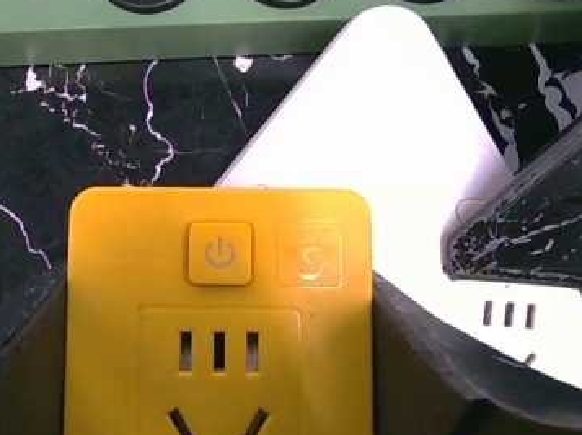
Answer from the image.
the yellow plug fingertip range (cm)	3
